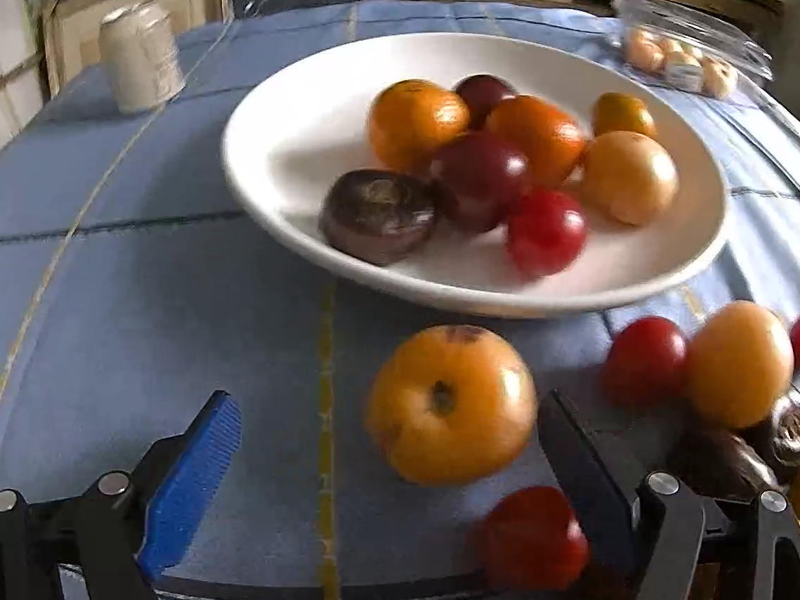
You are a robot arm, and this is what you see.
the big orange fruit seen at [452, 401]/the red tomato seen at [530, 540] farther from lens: The big orange fruit.
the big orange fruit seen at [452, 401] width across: 45 mm.
